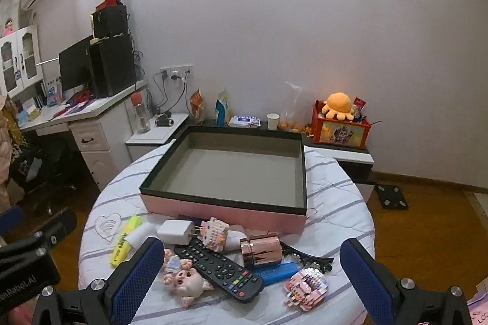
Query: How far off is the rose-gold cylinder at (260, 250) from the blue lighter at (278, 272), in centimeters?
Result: ~4.1 centimeters
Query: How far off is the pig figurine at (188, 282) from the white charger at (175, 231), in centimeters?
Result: ~8.6 centimeters
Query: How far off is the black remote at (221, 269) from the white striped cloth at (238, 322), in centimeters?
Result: ~7.5 centimeters
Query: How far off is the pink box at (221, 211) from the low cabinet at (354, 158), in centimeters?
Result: ~94.8 centimeters
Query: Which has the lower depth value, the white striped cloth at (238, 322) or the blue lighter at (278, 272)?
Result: the white striped cloth
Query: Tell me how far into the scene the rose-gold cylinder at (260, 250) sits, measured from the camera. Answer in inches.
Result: ~10.4 inches
